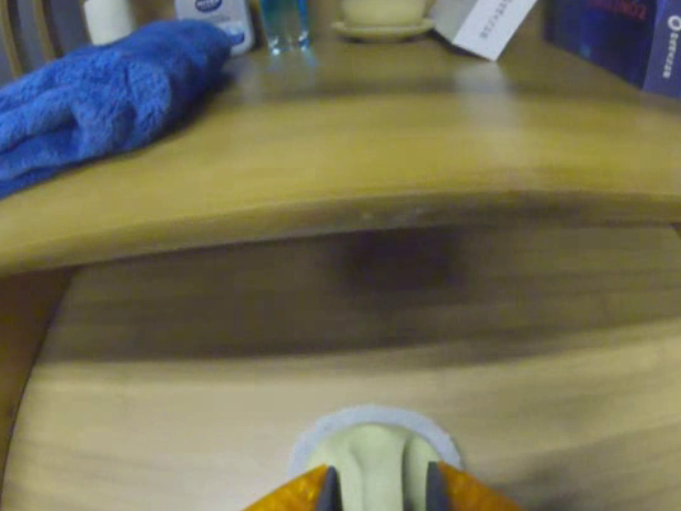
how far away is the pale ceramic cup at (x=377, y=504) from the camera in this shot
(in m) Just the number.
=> 0.108
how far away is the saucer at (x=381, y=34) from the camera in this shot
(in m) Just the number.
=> 0.283
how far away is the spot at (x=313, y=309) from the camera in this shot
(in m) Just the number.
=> 0.232
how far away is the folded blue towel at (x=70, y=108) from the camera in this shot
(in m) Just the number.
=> 0.136
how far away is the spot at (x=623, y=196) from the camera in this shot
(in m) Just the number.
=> 0.109
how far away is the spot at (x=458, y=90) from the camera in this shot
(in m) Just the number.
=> 0.182
